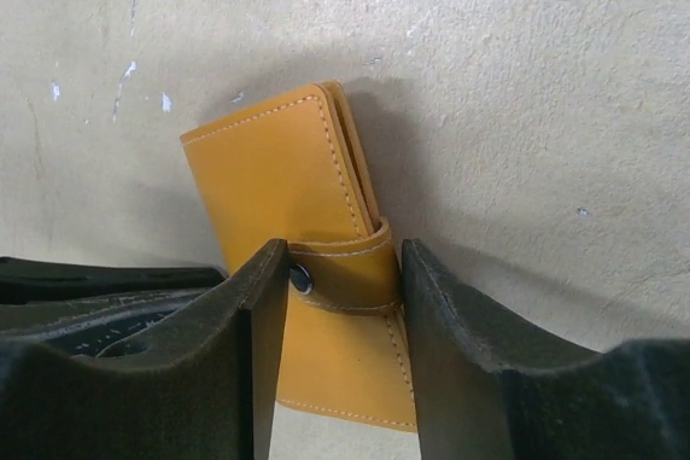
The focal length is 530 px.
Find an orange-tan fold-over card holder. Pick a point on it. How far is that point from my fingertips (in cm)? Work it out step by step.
Where the fingertips would meet: pixel (344, 249), depth ~ 15.0 cm
Orange-tan fold-over card holder: pixel (274, 157), depth ~ 15.1 cm
Ahead = object depth - fingertip depth = 15.1 - 15.0 = 0.1 cm
Right of the fingertips ~ -2.0 cm
Down from the fingertips ~ -2.6 cm
Straight-line distance = sqrt(ahead**2 + right**2 + down**2) = sqrt(0.1**2 + (-2.0)**2 + (-2.6)**2) = 3.3 cm
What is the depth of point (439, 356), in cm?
8.7
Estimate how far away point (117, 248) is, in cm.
24.6
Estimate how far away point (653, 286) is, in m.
0.133
